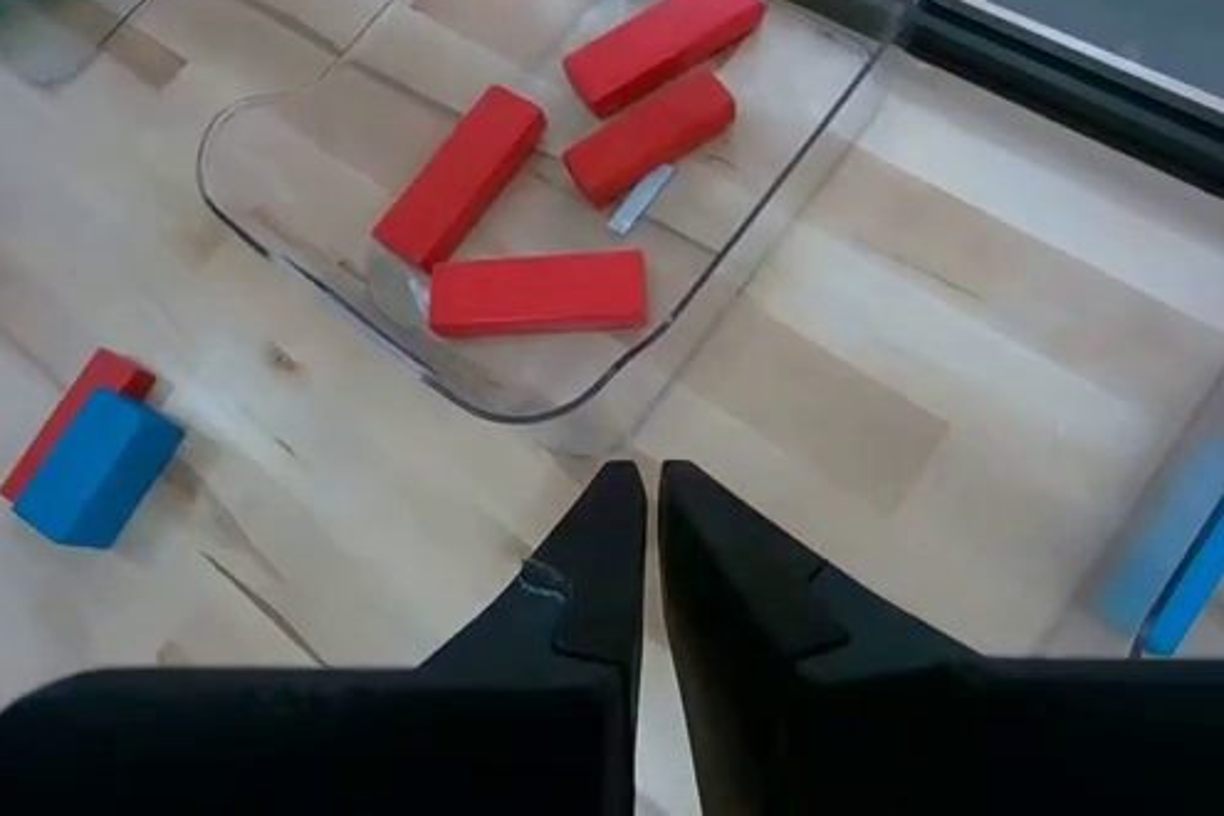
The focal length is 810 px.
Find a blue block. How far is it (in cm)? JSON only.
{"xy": [100, 471], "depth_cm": 32.6}
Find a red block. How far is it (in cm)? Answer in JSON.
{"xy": [429, 221], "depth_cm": 35.1}
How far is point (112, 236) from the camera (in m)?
0.398
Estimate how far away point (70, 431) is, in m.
0.334
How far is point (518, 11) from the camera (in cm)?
40.1
